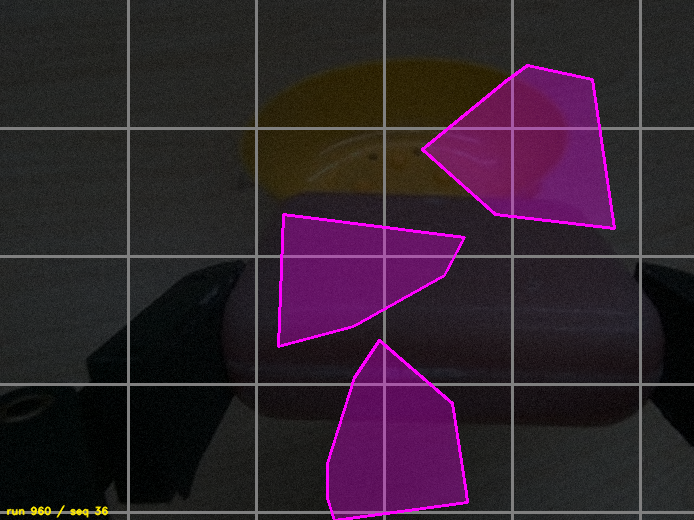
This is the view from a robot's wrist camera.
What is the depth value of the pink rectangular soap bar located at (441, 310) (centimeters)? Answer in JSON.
{"result_cm": 7.2}
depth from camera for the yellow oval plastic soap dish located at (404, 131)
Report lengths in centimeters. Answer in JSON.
{"result_cm": 21.1}
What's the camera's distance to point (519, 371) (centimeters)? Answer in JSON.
{"result_cm": 7.1}
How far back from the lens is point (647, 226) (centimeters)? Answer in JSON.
{"result_cm": 22.7}
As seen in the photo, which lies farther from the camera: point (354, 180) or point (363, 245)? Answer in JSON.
{"result": "point (354, 180)"}
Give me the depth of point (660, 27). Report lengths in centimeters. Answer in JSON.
{"result_cm": 29.3}
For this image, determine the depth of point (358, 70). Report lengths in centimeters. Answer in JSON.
{"result_cm": 19.1}
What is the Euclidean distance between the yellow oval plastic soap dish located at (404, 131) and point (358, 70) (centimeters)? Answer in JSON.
{"result_cm": 3.4}
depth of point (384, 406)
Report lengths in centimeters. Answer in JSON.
{"result_cm": 7.5}
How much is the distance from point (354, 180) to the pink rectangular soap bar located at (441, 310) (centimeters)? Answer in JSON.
{"result_cm": 14.2}
